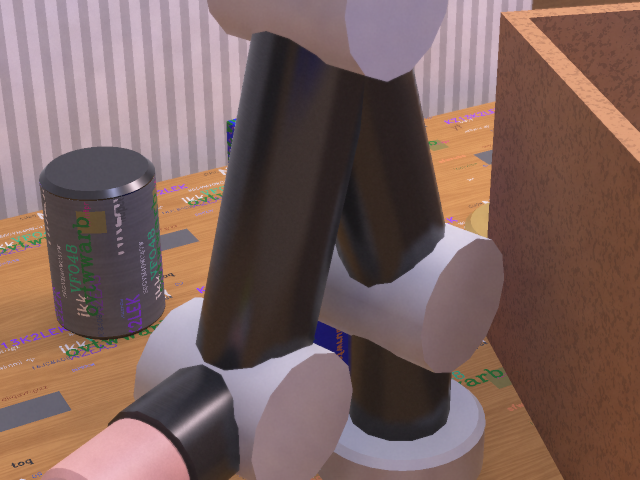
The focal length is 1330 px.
Query: The can at pixel column 103, row 241 is how far from the camera, in mm?
Result: 837
Query: Tell me how far into the scene the point at column 55, row 185 sits, measured from the camera. Use mm.
Result: 832
Query: Checking: how far is the point at column 415, row 285 from my camera right now, in mm?
Result: 659
Query: How much distance separates the camera from the point at column 108, row 281, in mm?
Result: 851
Query: Could you figure out which of the point at column 136, row 155 and the point at column 573, row 355 is farther away?
Result: point at column 136, row 155
